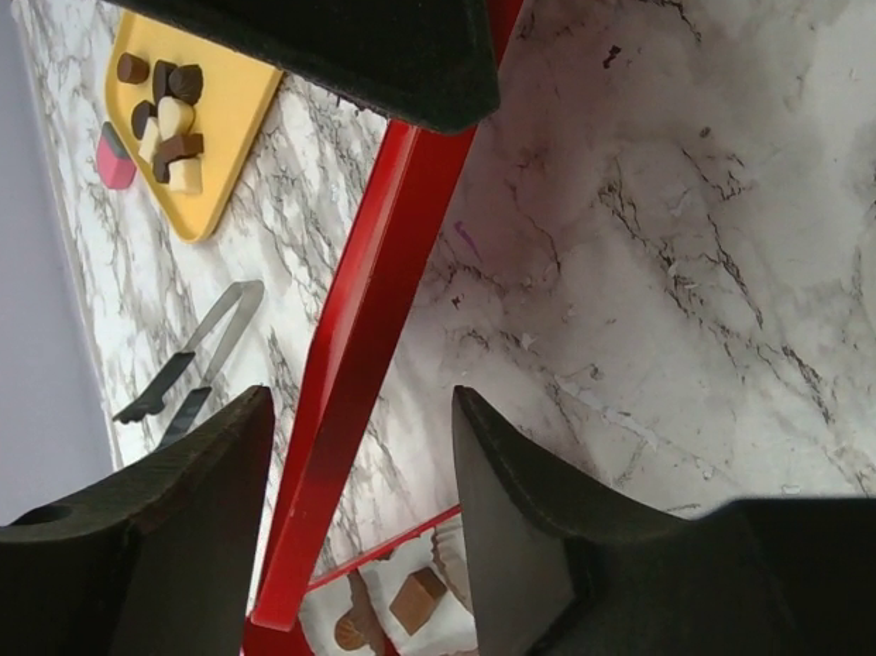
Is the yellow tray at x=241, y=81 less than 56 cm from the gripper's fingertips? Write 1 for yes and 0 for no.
1

